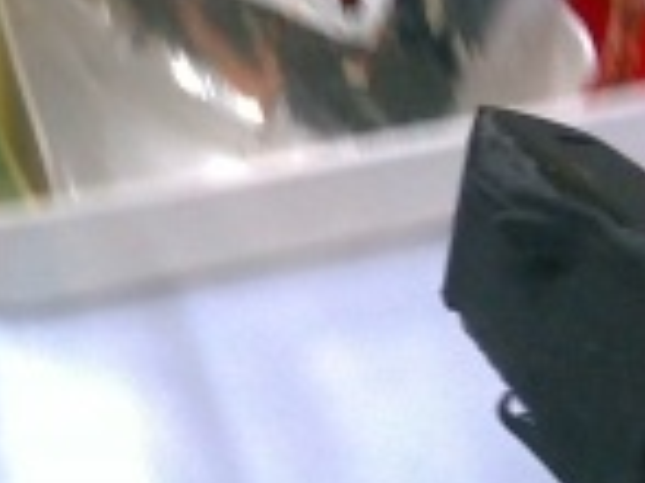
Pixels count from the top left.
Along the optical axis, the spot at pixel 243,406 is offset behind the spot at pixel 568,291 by 14.9 cm.
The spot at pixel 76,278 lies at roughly 23.5 cm from the camera.
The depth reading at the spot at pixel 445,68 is 24.5 cm.
